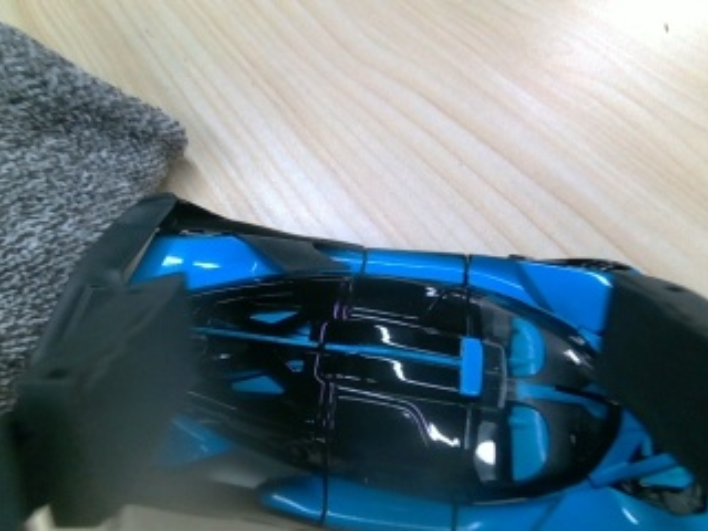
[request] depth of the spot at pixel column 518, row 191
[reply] 0.154 metres
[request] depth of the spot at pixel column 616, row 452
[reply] 0.094 metres
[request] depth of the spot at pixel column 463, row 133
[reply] 0.167 metres
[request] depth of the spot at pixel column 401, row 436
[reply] 0.089 metres
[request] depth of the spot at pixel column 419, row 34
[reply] 0.196 metres
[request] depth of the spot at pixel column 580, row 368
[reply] 0.102 metres
